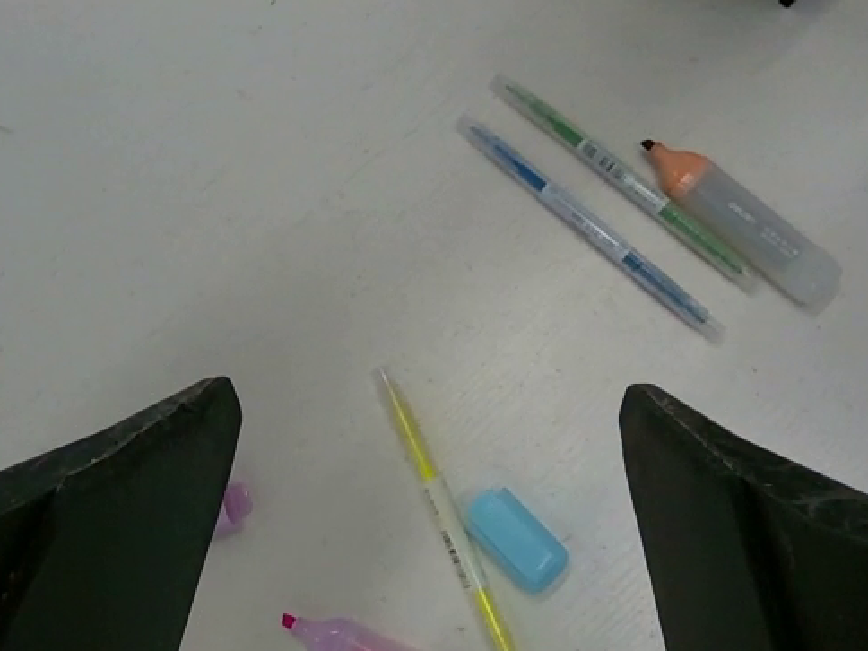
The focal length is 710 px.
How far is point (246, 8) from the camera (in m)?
0.36
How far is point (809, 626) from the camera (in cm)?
7.1
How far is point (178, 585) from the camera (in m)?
0.12
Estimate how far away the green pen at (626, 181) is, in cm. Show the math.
True size ≈ 15.3 cm
Edge pixels: (495, 77), (754, 282)
Size in the image = √((754 - 495)² + (282 - 77)²) = 330 px
Distance from the camera = focal length · true size / size in the image = 710 · 15.3 / 330 = 32.9 cm
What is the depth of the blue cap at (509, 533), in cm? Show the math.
True size ≈ 4.4 cm
Edge pixels: (476, 500), (554, 578)
Size in the image = √((554 - 476)² + (578 - 500)²) = 110 px
Distance from the camera = focal length · true size / size in the image = 710 · 4.4 / 110 = 28.4 cm
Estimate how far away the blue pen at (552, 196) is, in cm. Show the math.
True size ≈ 15.5 cm
Edge pixels: (461, 119), (719, 336)
Size in the image = √((719 - 461)² + (336 - 119)²) = 337 px
Distance from the camera = focal length · true size / size in the image = 710 · 15.5 / 337 = 32.7 cm
